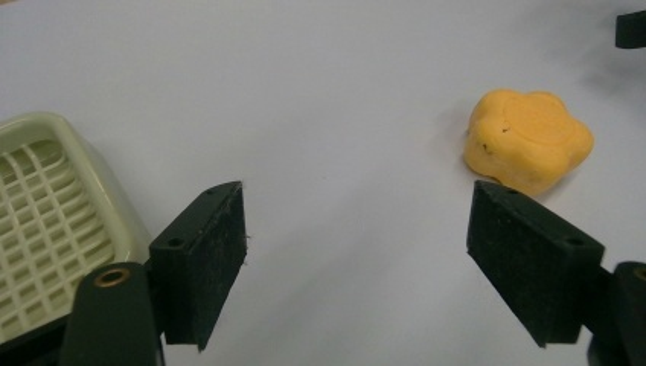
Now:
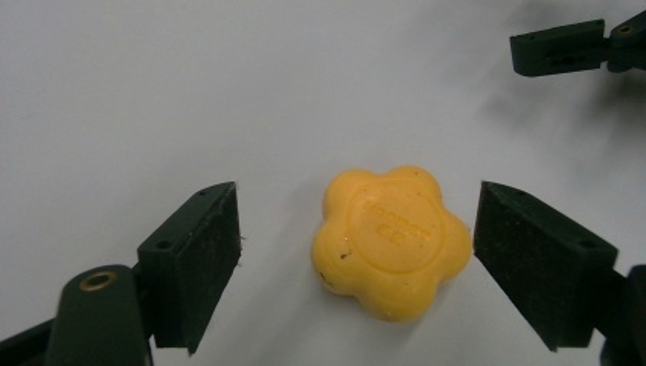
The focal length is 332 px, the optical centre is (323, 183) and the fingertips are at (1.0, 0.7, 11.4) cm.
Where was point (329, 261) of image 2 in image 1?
[494, 134]
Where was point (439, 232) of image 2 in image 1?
[571, 126]
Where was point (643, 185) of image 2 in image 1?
out of view
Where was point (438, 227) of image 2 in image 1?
[569, 124]
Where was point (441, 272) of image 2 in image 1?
[572, 150]
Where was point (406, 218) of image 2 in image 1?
[546, 116]
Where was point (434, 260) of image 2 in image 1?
[569, 141]
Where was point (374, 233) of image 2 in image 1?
[525, 121]
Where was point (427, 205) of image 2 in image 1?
[559, 111]
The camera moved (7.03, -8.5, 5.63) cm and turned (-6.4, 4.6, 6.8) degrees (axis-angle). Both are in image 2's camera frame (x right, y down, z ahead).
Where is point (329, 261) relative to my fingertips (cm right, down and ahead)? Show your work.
Match in image 1: (494, 134)
Lens distortion: small
Without the rotation = (494, 134) rotated by (6.4, -4.6, -6.8) degrees = (456, 80)
Disparity in y = 80 - 261 = -181 px
Pixels from centre = 80 - 183 = -103 px
Depth = (focal length * move down - pixels from centre * move ahead) / disparity = (332 * (-8.5) - (-103) * 5.63) / (-181) = (-2822 - (-579.89)) / (-181) = -2242.11 / (-181) = 12.4 cm
Right of the camera = (x - centre x) * depth / focal length = (329 - 323) * 12.4 / 332 = 0.2 cm
Down from the camera = (y - centre y) * depth / focal length = (261 - 183) * 12.4 / 332 = 2.9 cm
From the fingertips = (right, down, depth) - fingertips = (0.2, 2.9, 12.4) - (1.0, 0.7, 11.4) = (-0.8, 2.2, 1.0) cm
Would closing now pinch that exact spot? no
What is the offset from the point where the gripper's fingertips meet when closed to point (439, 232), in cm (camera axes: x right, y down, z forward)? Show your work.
Match in image 1: (571, 126)
Lens distortion: small
Without the rotation = (571, 126) rotated by (6.4, -4.6, -6.8) degrees = (528, 64)
Disparity in y = 64 - 232 = -168 px
Pixels from centre = 64 - 183 = -119 px
Depth = (focal length * move down - pixels from centre * move ahead) / disparity = (332 * (-8.5) - (-119) * 5.63) / (-168) = (-2822 - (-669.97)) / (-168) = -2152.03 / (-168) = 12.8 cm
Right of the camera = (x - centre x) * depth / focal length = (439 - 323) * 12.8 / 332 = 4.5 cm
Down from the camera = (y - centre y) * depth / focal length = (232 - 183) * 12.8 / 332 = 1.9 cm
From the fingertips = (right, down, depth) - fingertips = (4.5, 1.9, 12.8) - (1.0, 0.7, 11.4) = (3.5, 1.2, 1.4) cm
Would closing now pinch that exact spot? maybe
